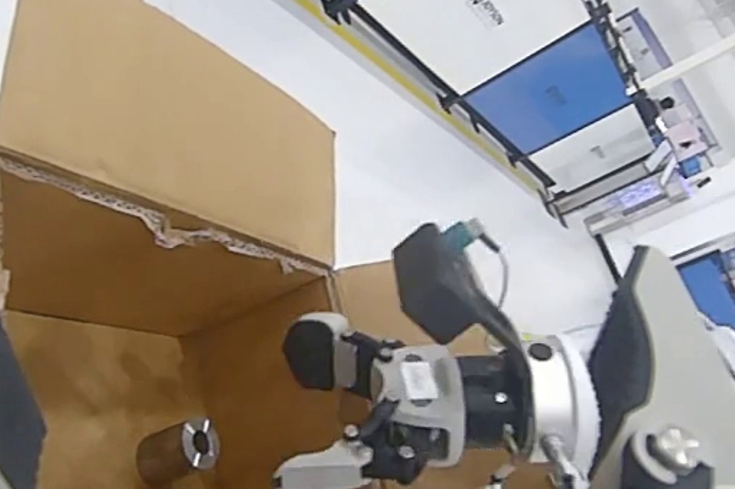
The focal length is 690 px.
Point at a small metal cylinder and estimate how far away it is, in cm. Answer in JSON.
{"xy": [179, 449], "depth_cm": 48.6}
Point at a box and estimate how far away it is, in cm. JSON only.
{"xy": [166, 195], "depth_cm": 41.7}
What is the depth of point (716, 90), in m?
5.30
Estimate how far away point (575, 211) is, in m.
5.13
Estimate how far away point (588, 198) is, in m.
5.05
